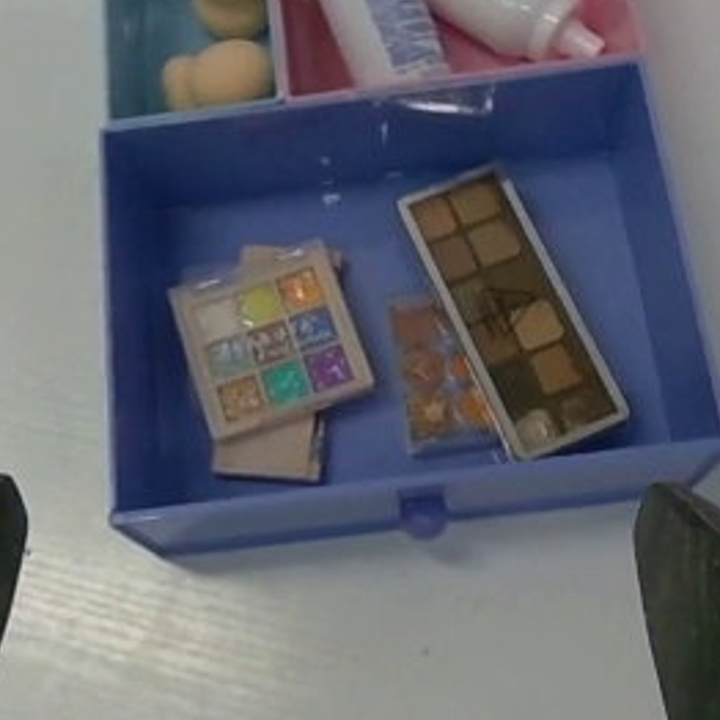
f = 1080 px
1. Would sliding the multicolour palette near column 270, row 342 leftward in the image start closing the horizontal gap to the brown-gold palette near column 550, row 391?
No.
2. After a quarter turn counterclockwise, is the brown-gold palette near column 550, row 391 above or below the multicolour palette near column 270, row 342?
Above.
